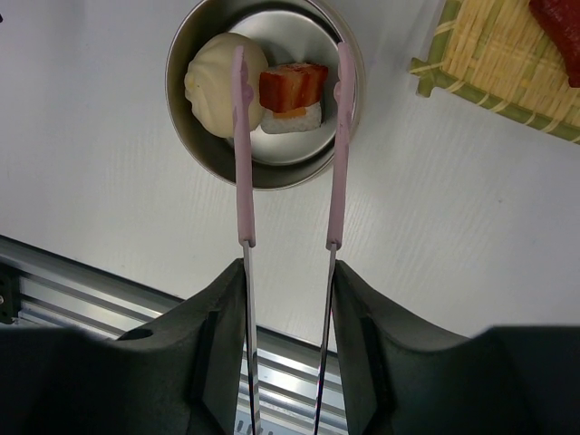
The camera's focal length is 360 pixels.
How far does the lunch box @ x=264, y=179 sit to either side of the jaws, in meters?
Roughly 0.017 meters left.
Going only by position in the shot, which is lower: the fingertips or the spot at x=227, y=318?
The spot at x=227, y=318 is lower in the shot.
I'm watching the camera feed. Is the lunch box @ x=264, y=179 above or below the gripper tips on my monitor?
In the photo, the lunch box @ x=264, y=179 is above the gripper tips.
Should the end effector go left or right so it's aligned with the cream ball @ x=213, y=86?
Left, as far as I can tell.
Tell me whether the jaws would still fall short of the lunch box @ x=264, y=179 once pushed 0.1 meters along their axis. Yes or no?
No
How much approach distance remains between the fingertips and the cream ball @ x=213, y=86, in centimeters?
10.1 centimeters more.
